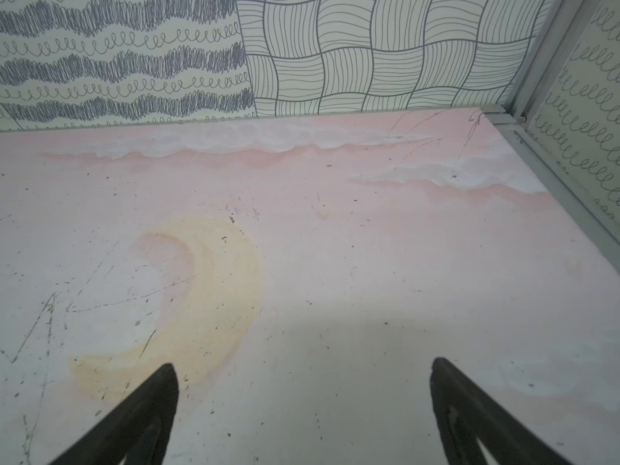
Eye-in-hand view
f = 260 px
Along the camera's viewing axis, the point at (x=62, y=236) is 9.7 in out.
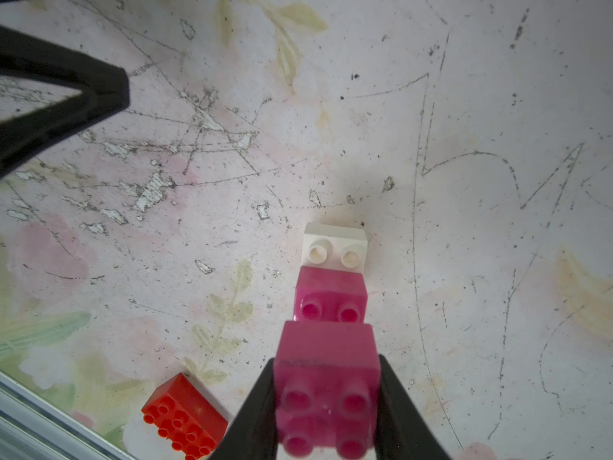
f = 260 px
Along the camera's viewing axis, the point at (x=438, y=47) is 5.7 in out.
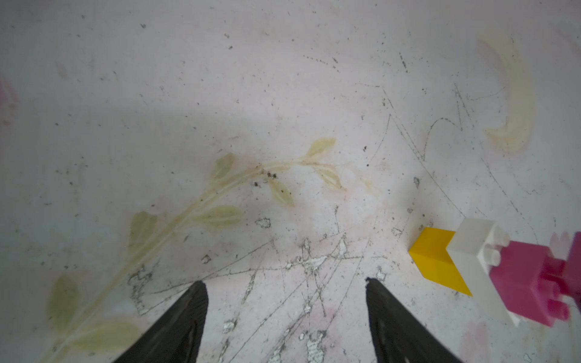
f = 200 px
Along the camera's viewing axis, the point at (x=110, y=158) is 4.4 in out.
